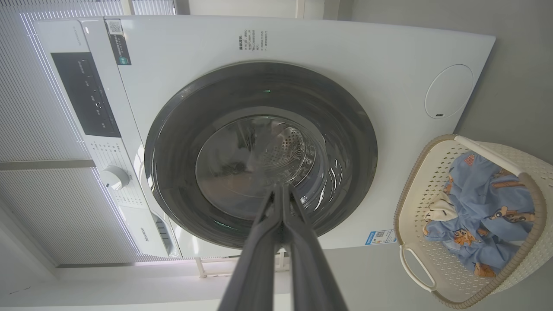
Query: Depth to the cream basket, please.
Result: around 50.7 cm
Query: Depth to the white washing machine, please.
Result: around 38.0 cm
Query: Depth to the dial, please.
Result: around 45.6 cm
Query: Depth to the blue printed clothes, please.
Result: around 32.9 cm
